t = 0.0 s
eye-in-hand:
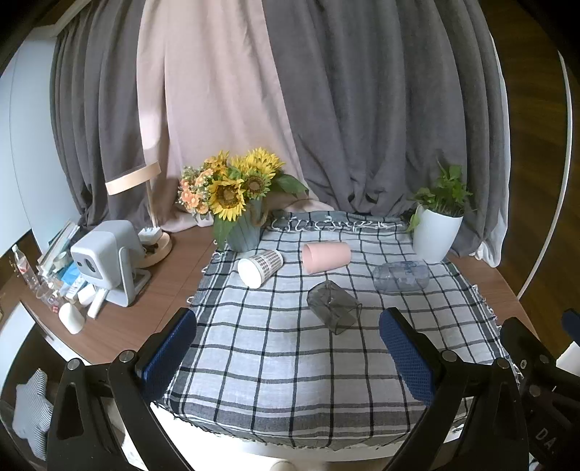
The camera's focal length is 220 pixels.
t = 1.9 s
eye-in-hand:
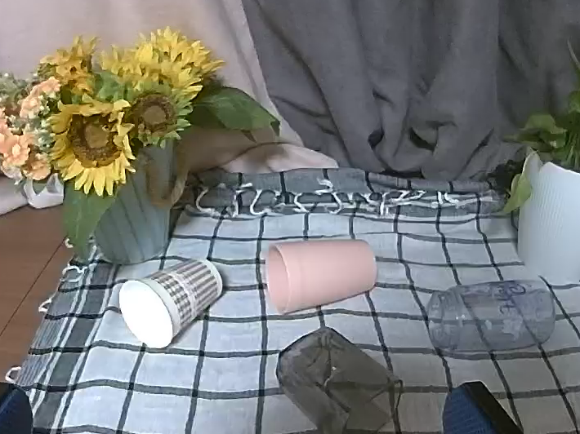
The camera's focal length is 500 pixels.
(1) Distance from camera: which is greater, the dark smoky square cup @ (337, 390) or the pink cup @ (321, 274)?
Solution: The pink cup lies farther out.
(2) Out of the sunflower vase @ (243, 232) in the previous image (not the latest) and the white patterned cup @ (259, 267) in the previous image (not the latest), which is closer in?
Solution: The white patterned cup.
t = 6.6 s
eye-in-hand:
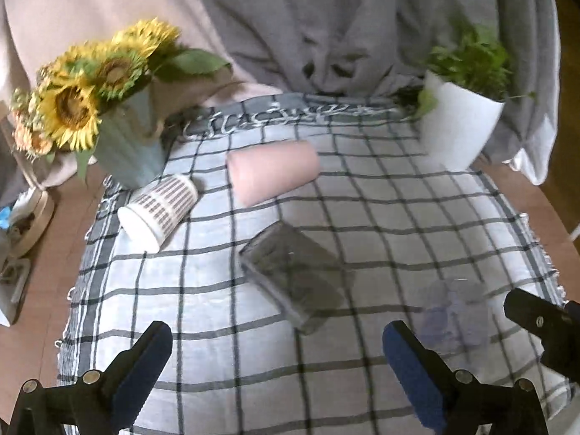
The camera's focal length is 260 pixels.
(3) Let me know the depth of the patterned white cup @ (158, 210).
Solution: I'd say 27.9cm.
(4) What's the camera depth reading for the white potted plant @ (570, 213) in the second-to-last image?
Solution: It's roughly 48.2cm from the lens.
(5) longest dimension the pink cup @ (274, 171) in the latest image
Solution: It measures roughly 12.3cm.
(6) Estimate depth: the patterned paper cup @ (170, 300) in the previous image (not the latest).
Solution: I'd say 47.6cm.
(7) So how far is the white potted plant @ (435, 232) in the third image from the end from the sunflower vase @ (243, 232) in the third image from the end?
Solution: Somewhere around 51.4cm.
